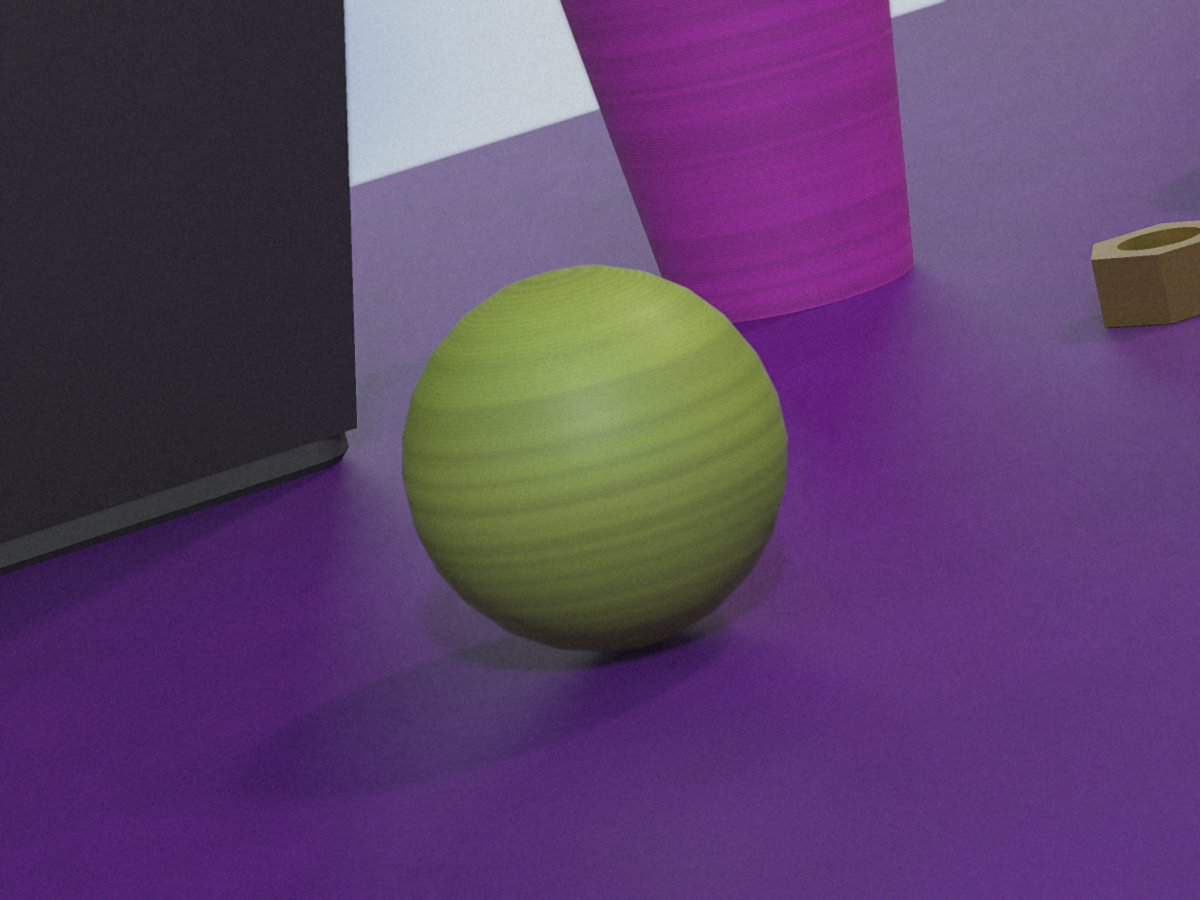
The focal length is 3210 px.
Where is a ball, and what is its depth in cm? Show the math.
Pixel: (594, 458)
Opposite edges: (594, 265), (594, 650)
Size in pixels = 650 - 265 = 385 px
Actual size: about 5.6 cm
Depth = focal length * actual size / size in pixels = 3210 * 5.6 / 385 = 46.7 cm
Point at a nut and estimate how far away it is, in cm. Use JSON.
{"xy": [1149, 275], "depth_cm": 59.7}
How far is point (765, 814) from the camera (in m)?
0.392
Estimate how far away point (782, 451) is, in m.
0.465
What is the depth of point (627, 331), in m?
0.451
